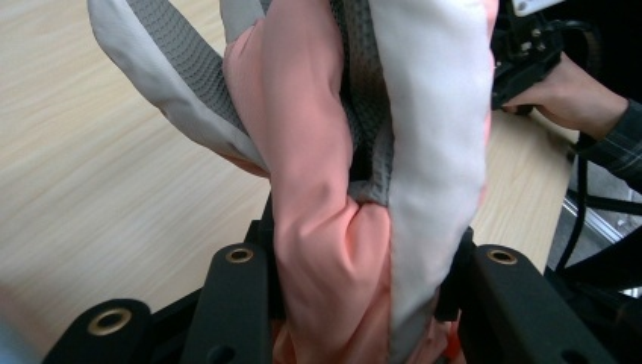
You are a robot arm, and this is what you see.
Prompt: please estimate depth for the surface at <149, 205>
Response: About 240mm

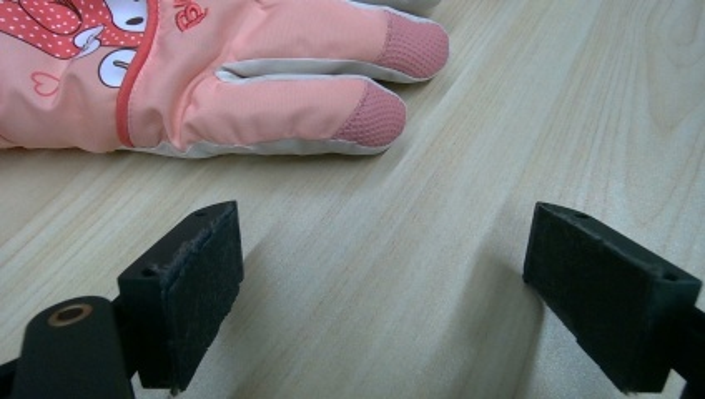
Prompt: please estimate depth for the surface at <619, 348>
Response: About 65mm

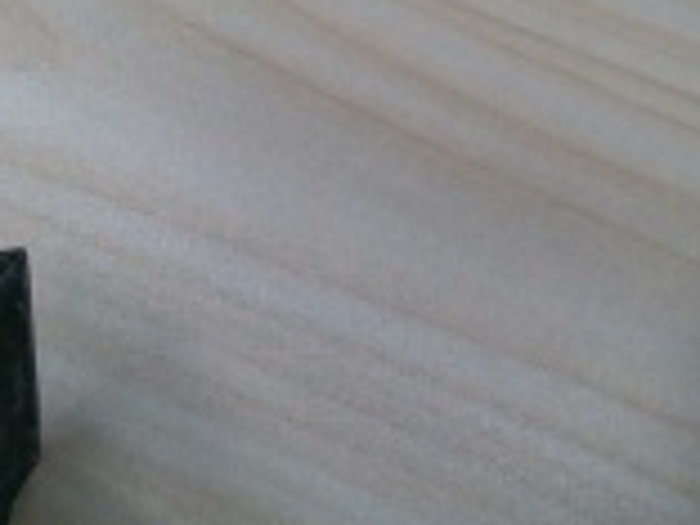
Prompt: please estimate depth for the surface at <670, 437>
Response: About 106mm

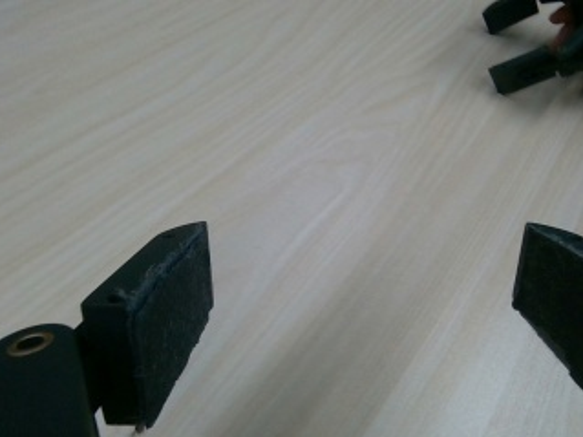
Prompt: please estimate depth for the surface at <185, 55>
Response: About 292mm

